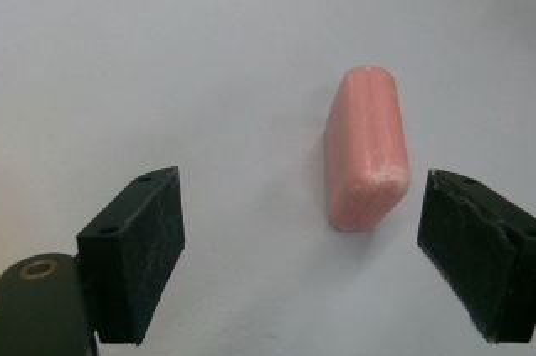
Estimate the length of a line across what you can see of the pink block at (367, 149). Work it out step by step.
Actual size ≈ 8.7 cm
Opposite edges: (367, 66), (367, 230)
Size in pixels = 230 - 66 = 164 px
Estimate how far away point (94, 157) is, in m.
0.211
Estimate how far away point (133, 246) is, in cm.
7.7
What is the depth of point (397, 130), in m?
0.173
